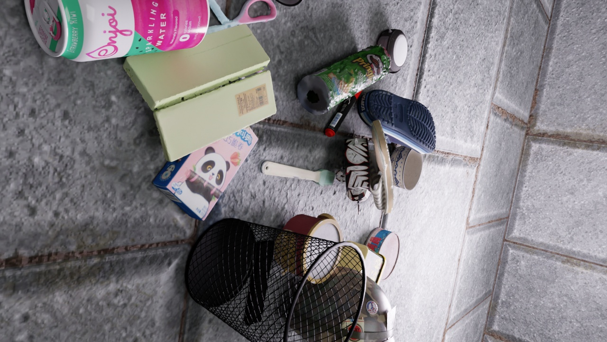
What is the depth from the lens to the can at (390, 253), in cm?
111.5
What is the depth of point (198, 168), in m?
0.60
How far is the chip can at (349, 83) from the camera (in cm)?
81.2
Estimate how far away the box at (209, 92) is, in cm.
56.0
